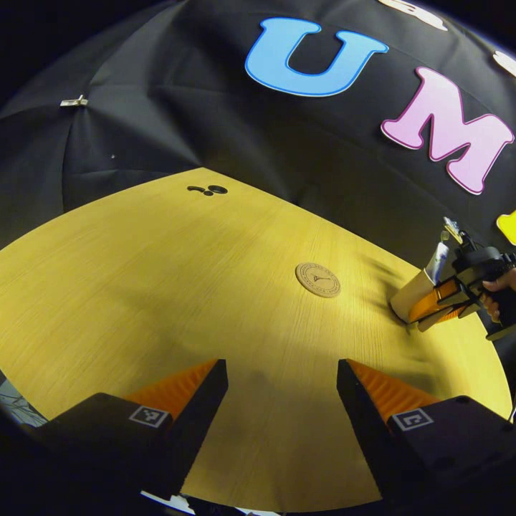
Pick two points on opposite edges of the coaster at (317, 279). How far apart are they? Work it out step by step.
Physical size ≈ 9.2 cm
Edges: (297, 266), (339, 292)
Size in the image = √((339 - 297)² + (292 - 266)²) = 49 px
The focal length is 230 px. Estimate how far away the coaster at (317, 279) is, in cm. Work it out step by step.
Depth = focal length × physical size / size in the image = 230 × 9.2 / 49 = 43.2 cm
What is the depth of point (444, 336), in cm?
41.2
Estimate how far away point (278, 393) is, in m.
0.197
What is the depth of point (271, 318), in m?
0.284
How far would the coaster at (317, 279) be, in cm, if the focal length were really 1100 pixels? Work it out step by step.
Depth = focal length × physical size / size in the image = 1100 × 9.2 / 49 = 206.5 cm
